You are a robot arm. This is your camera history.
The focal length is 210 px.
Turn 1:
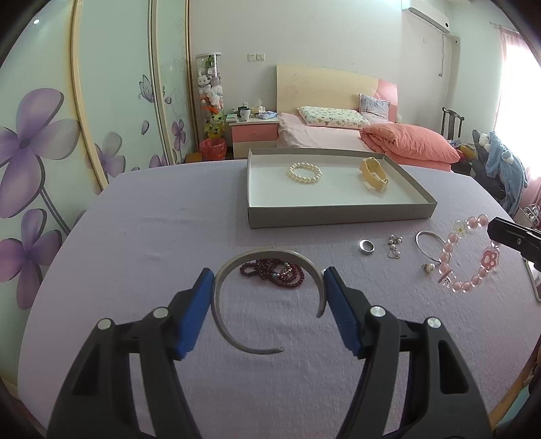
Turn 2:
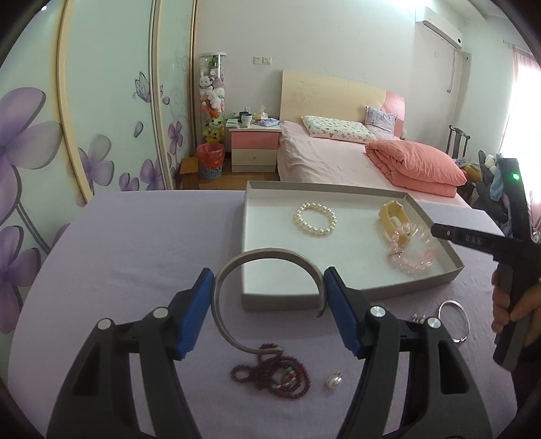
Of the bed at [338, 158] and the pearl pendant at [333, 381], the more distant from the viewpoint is the bed.
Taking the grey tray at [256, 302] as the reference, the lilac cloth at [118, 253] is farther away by 50mm.
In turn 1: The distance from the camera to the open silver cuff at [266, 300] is 200mm.
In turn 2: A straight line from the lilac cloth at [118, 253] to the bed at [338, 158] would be 1378mm long.
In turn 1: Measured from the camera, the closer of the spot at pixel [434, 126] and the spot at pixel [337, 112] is the spot at pixel [337, 112].
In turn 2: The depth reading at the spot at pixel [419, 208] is 327mm.
